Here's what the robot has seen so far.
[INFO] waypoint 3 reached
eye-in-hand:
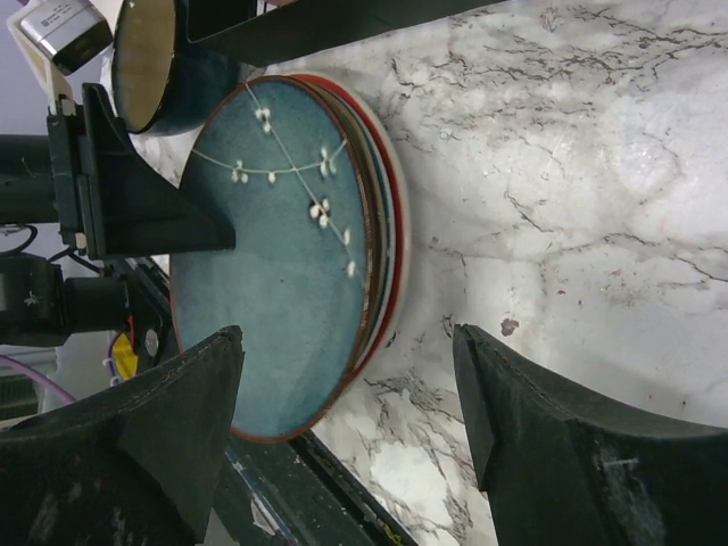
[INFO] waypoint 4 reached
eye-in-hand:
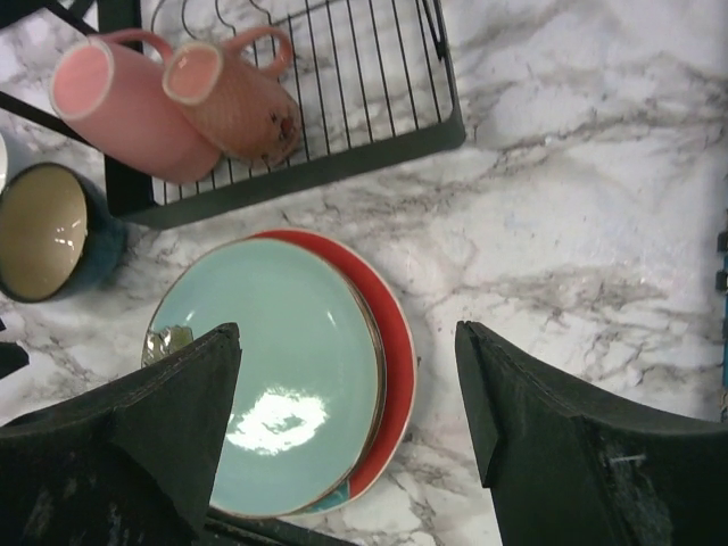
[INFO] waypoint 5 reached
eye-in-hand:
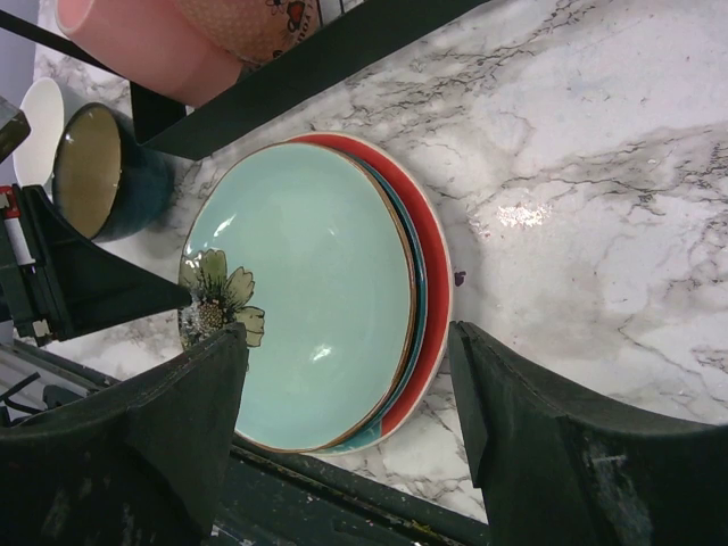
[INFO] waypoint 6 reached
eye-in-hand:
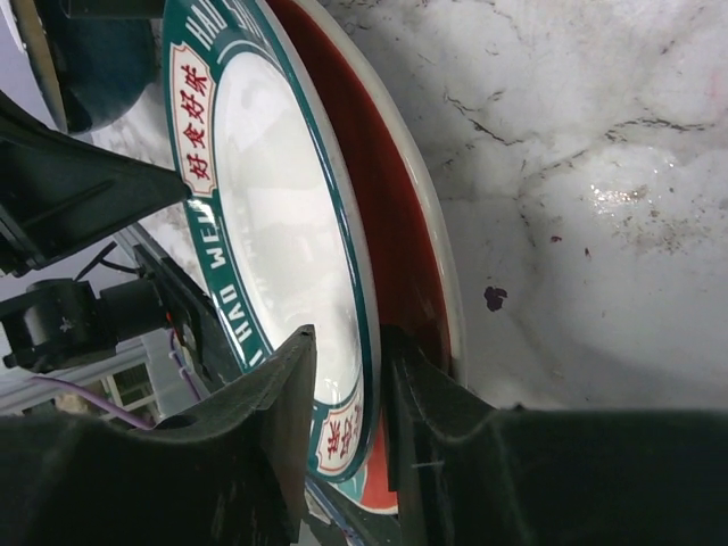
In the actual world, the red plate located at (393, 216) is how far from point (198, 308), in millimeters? About 362 millimetres.
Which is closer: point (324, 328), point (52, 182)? Point (324, 328).
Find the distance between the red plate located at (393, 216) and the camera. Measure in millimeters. About 118 millimetres.
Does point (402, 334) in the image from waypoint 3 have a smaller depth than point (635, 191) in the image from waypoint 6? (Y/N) N.
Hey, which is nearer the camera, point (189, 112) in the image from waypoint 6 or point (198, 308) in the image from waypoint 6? Point (189, 112) in the image from waypoint 6.
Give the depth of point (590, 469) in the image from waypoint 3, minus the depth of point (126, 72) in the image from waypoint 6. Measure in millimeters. -234 millimetres.
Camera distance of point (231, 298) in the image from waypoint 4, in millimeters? About 347 millimetres.
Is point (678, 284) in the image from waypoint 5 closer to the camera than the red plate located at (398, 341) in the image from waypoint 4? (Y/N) Y.
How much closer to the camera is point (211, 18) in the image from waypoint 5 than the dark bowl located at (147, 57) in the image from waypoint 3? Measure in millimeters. 76 millimetres.
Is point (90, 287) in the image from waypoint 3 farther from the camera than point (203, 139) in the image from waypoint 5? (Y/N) Y.
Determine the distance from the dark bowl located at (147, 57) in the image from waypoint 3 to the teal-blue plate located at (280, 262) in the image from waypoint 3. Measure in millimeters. About 218 millimetres.
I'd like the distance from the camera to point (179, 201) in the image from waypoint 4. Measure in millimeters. About 331 millimetres.
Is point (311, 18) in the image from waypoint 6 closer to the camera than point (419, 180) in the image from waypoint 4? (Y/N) Y.
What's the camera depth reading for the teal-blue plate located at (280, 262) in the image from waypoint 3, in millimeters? About 262 millimetres.
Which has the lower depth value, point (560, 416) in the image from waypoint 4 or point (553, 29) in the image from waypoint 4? Point (560, 416) in the image from waypoint 4.
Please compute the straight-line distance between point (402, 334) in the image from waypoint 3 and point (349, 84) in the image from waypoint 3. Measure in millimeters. About 162 millimetres.
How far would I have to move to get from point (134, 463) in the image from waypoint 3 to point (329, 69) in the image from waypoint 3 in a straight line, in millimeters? About 277 millimetres.
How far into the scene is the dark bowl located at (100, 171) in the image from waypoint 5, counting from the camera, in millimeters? About 379 millimetres.
